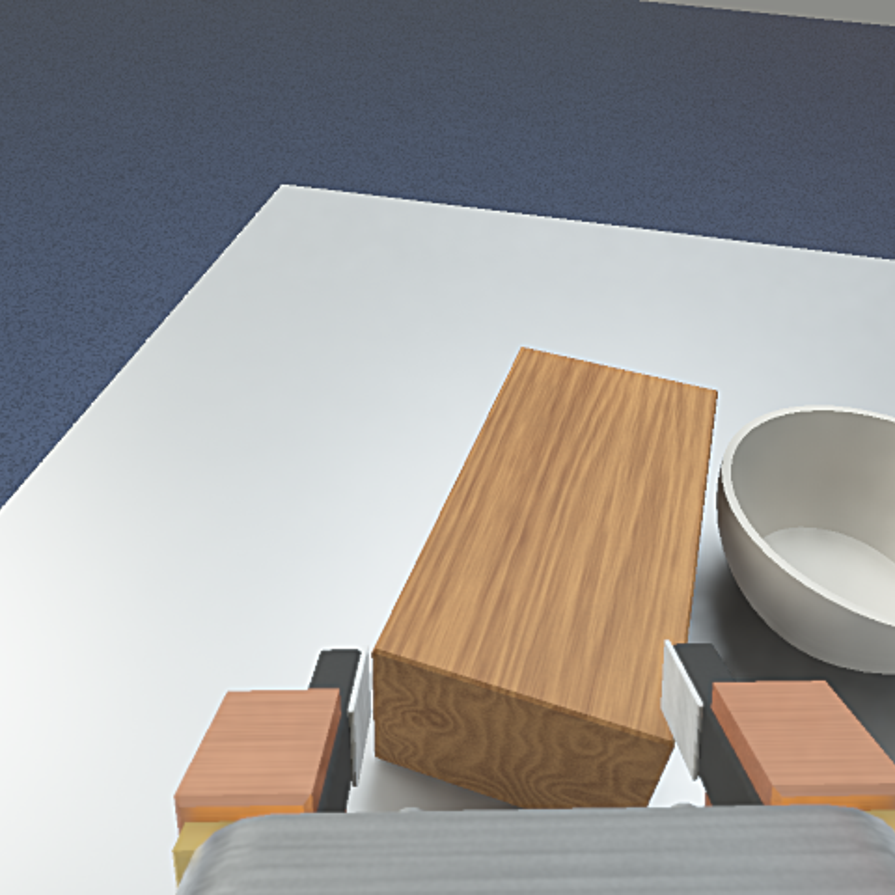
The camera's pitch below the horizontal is 41°.
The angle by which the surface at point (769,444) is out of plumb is 12°.
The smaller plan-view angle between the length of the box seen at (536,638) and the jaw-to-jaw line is 71°.
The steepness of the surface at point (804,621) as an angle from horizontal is 73°.
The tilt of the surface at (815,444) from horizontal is 75°.
